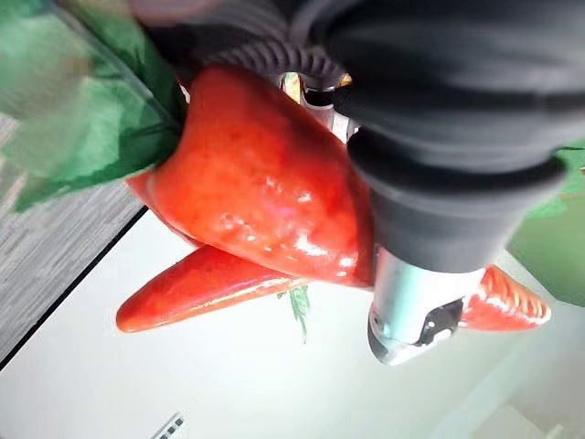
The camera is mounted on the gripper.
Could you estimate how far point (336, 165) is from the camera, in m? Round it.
0.09 m
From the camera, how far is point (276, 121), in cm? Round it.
8 cm
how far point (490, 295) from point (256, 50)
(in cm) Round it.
14 cm
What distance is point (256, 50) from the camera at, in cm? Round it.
8 cm
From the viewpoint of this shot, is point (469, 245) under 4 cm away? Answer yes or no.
no
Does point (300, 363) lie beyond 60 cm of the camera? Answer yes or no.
yes
